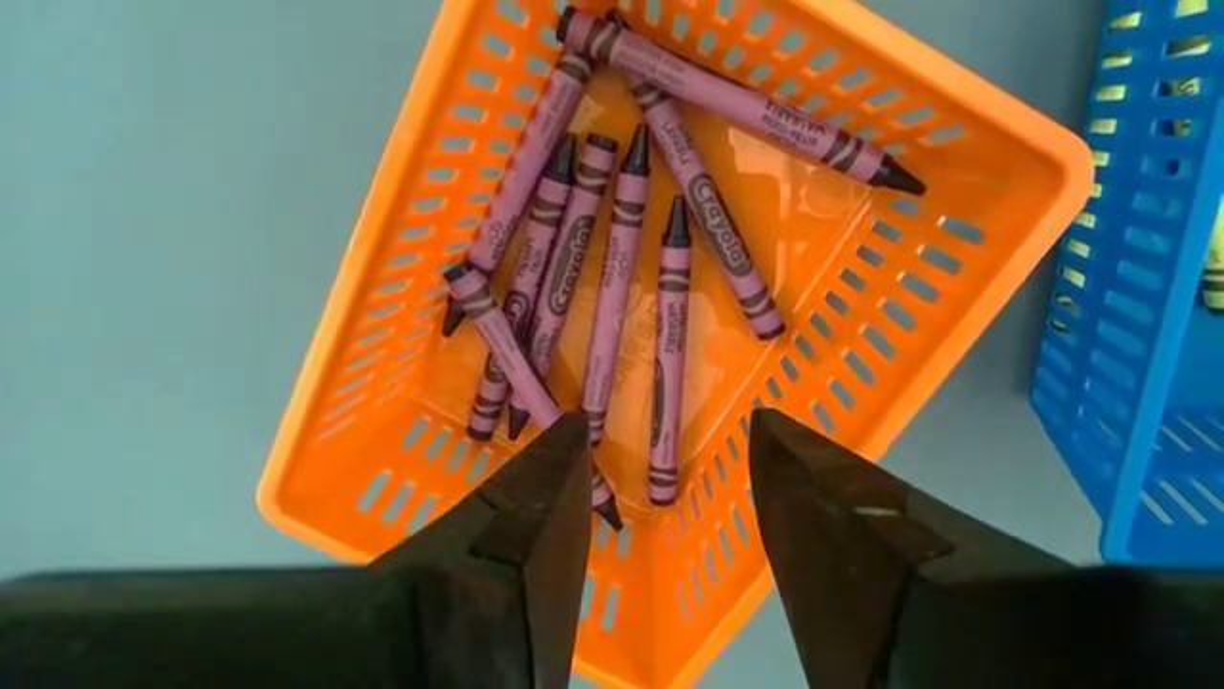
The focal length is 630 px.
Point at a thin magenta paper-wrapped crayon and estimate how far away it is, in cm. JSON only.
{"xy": [677, 247], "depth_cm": 16.3}
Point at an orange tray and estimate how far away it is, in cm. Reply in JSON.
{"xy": [894, 270], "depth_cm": 14.1}
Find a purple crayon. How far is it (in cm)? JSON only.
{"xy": [635, 169], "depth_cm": 15.7}
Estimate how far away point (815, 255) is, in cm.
16.6
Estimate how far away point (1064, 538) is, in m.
0.188
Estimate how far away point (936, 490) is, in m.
0.186
